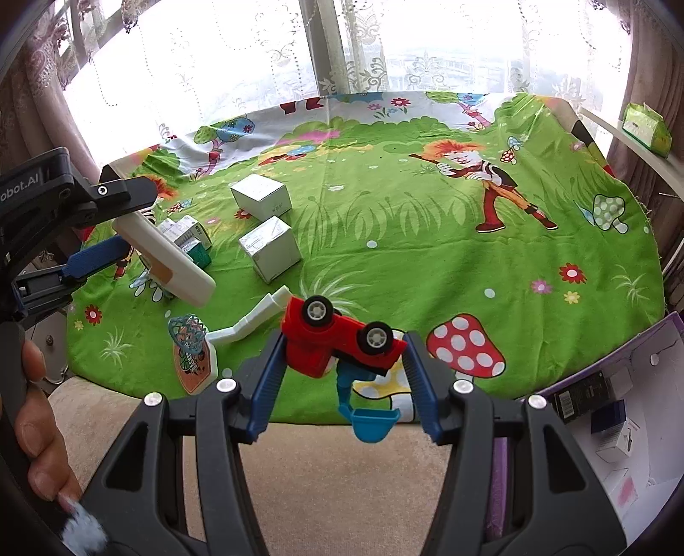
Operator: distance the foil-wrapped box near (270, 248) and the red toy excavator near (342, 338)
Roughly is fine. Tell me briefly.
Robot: Somewhere around 0.15 m.
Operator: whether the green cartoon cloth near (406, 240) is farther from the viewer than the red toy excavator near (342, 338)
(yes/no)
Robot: Yes
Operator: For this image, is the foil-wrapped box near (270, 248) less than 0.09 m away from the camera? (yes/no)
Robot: No
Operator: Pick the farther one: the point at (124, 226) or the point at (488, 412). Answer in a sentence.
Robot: The point at (124, 226) is the more distant one.
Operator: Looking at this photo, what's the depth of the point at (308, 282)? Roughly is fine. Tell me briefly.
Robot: Close to 0.24 m.
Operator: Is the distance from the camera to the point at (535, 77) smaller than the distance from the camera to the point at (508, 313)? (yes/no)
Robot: No
